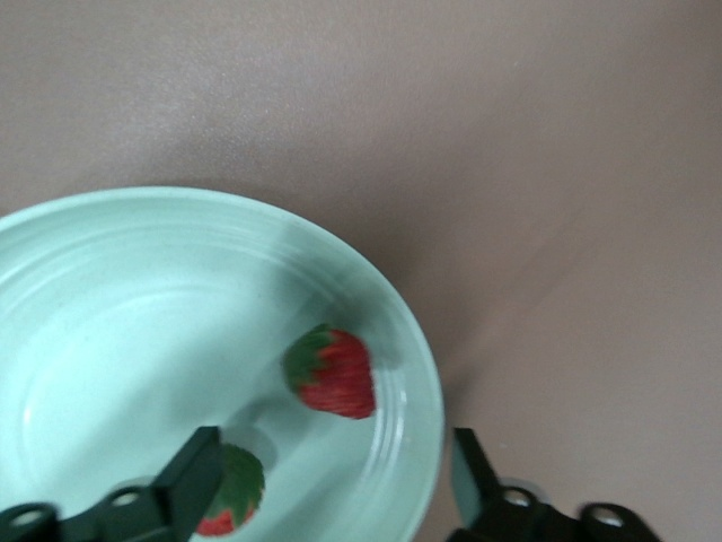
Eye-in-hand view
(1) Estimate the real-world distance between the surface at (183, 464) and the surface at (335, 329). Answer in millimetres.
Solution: 70
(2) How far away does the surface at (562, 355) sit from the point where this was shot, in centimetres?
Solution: 21.4
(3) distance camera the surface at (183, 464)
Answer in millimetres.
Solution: 125
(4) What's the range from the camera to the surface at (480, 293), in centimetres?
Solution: 19.7
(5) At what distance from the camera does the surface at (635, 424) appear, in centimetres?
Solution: 23.5
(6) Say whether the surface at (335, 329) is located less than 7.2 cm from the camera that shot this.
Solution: no
